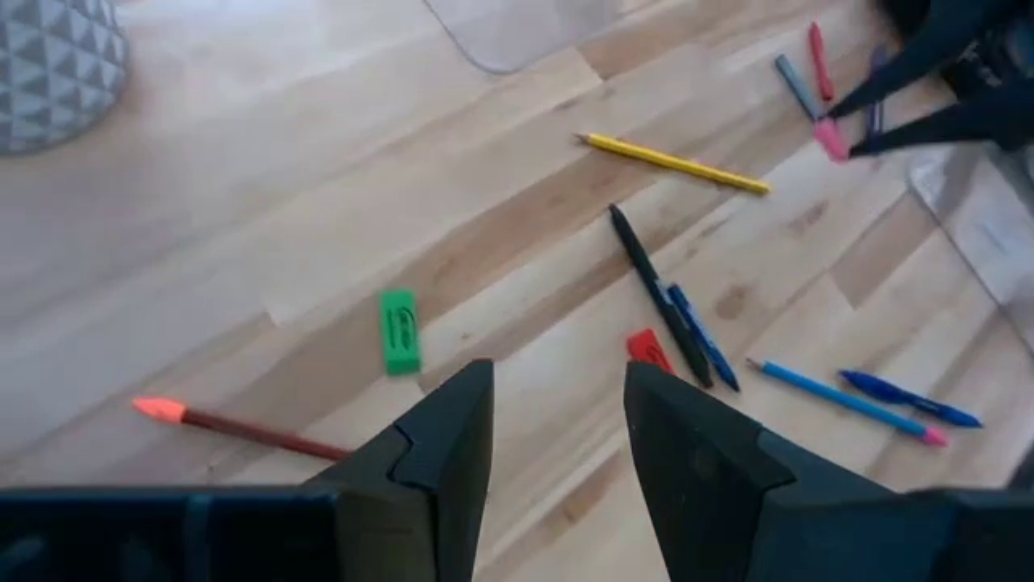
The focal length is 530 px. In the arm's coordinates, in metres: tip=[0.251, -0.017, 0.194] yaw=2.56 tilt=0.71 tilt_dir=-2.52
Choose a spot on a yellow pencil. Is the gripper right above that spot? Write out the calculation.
Yellow pencil: pixel (674, 162)
Spot straight below the gripper: (433, 435)
Error right in the image ~ 0.173 m
Error up in the image ~ 0.203 m
Image right, in the arm's axes = (cos(yaw), sin(yaw)) = (cos(2.56), sin(2.56)) = (-0.836, 0.549)
Image up, in the arm's axes = (-sin(yaw), cos(yaw)) = (-0.549, -0.836)
Move = error right * image right + error up * image up = 0.173 * (-0.836, 0.549) + 0.203 * (-0.549, -0.836) = (-0.256, -0.075) m
Goal = tip + move = (0.251, -0.017) + (-0.256, -0.075) = (-0.005, -0.092) m
Distance to move = sqrt((-0.256)**2 + (-0.075)**2) = 0.267 m
Lined up (within 0.02 m)? 0.267 >= 0.02, so no
